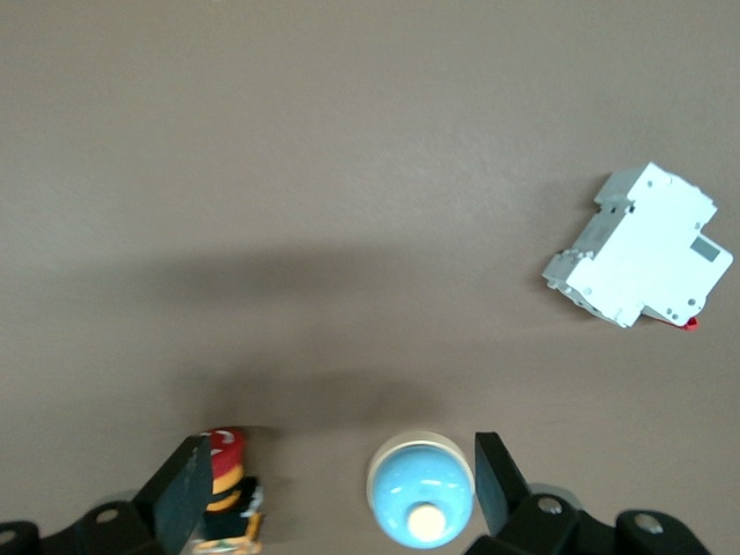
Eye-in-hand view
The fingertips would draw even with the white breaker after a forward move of 2.8 inches.
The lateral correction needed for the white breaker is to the right.
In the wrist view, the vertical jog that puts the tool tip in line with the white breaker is 2.4 inches up.
